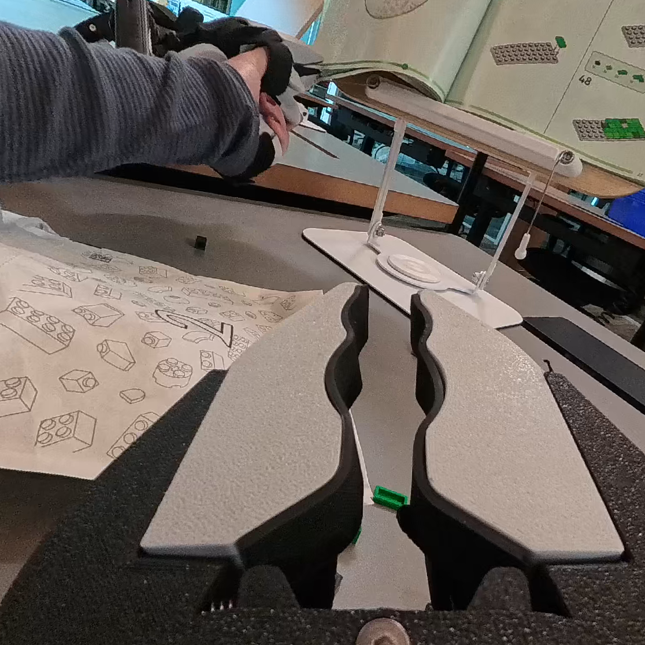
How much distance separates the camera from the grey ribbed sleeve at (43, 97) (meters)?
approximately 0.269m
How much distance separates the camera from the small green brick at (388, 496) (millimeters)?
approximately 213mm
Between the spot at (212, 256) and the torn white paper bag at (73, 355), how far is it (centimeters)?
approximately 21.5cm
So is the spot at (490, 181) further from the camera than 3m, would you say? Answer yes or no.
no
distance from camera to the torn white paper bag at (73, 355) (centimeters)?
approximately 19.9cm
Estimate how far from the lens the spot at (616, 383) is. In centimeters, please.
approximately 40.7cm
